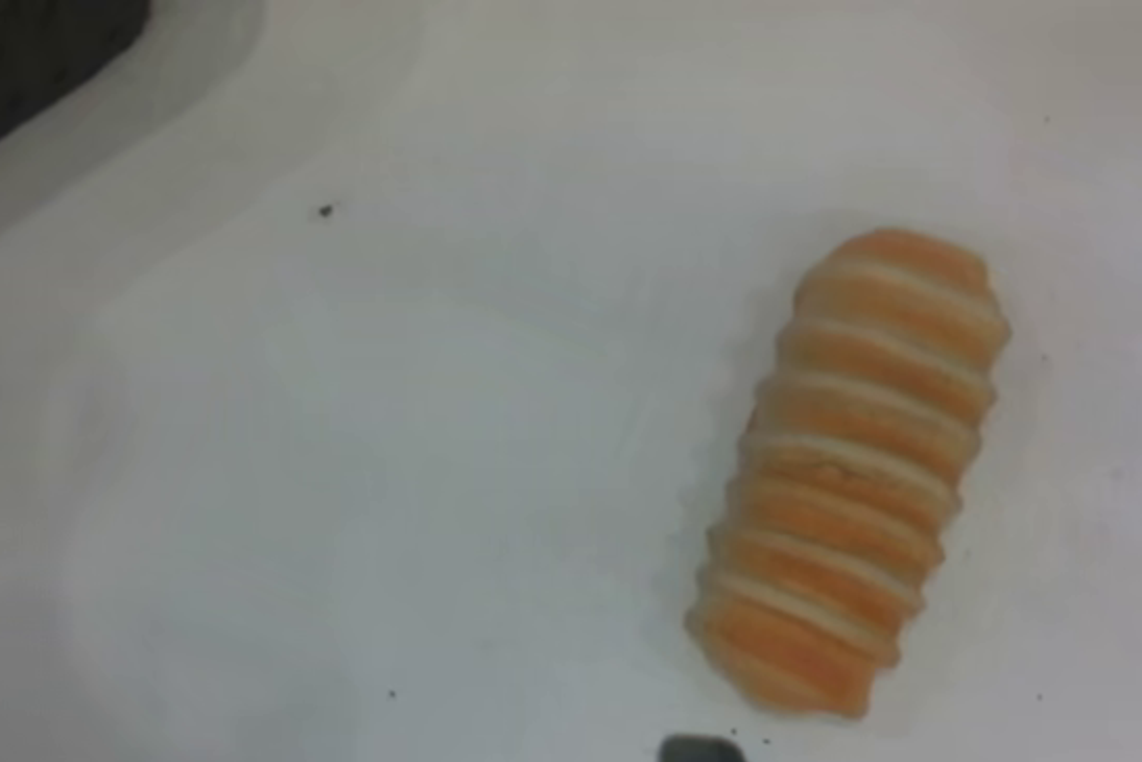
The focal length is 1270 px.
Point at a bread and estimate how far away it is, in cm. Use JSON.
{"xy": [861, 439], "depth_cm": 35.8}
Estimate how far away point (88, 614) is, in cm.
43.4
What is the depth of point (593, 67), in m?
0.455
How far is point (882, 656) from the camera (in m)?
0.352
